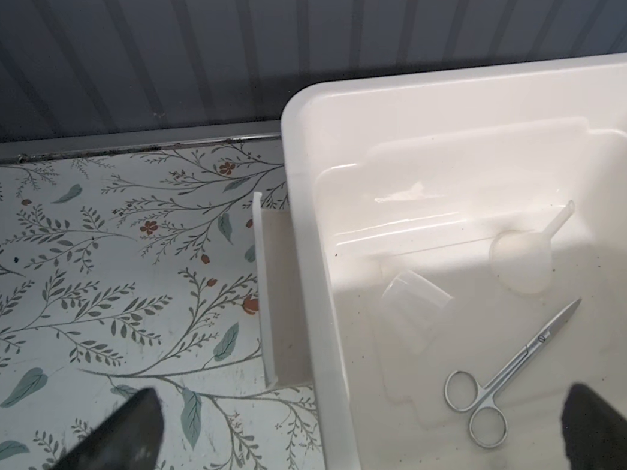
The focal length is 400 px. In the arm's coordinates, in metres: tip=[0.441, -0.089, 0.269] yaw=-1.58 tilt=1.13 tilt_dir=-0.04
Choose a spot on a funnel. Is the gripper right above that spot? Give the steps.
Funnel: pixel (528, 255)
Going straight down, the gripper lands at: (345, 454)
Offset right in the image ≈ 0.186 m
Offset up in the image ≈ 0.171 m
Image right, in the arm's axes = (cos(yaw), sin(yaw)) = (cos(-1.58), sin(-1.58)) = (-0.009, -1.000)
Image up, in the arm's axes = (-sin(yaw), cos(yaw)) = (1.000, -0.009)
Move = offset right × image right + offset up × image up = 0.186 × (-0.009, -1.000) + 0.171 × (1.000, -0.009) = (0.169, -0.188) m
Target = tip + move = (0.441, -0.089) + (0.169, -0.188) = (0.610, -0.277) m
Length of the move = √(0.169² + (-0.188)²) = 0.253 m
Lined up (within 0.02 m)? 0.253 ≥ 0.02, so no
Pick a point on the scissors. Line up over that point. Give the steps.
Scissors: pixel (511, 371)
Going straight down, the gripper lands at: (345, 454)
Offset right in the image ≈ 0.144 m
Offset up in the image ≈ 0.070 m
Image right, in the arm's axes = (cos(yaw), sin(yaw)) = (cos(-1.58), sin(-1.58)) = (-0.009, -1.000)
Image up, in the arm's axes = (-sin(yaw), cos(yaw)) = (1.000, -0.009)
Move = offset right × image right + offset up × image up = 0.144 × (-0.009, -1.000) + 0.070 × (1.000, -0.009) = (0.069, -0.145) m
Target = tip + move = (0.441, -0.089) + (0.069, -0.145) = (0.510, -0.234) m
Length of the move = √(0.069² + (-0.145)²) = 0.161 m
Lined up already (within 0.02 m)? 0.161 ≥ 0.02, so no
